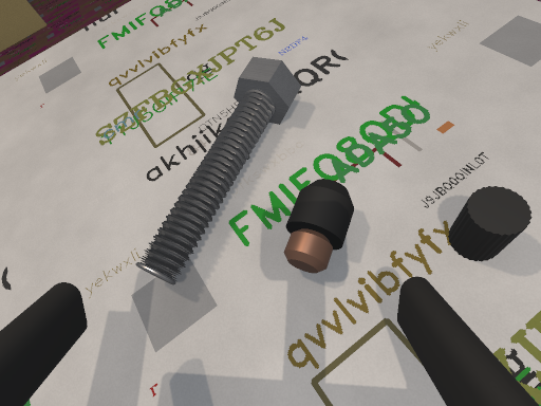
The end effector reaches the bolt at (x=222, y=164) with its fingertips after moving 1.4 centimetres left, 3.3 centimetres up and 6.6 centimetres forward.
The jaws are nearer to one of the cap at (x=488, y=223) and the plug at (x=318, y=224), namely the plug.
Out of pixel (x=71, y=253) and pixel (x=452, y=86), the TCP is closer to pixel (x=71, y=253).
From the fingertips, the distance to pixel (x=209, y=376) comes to 5.1 centimetres.
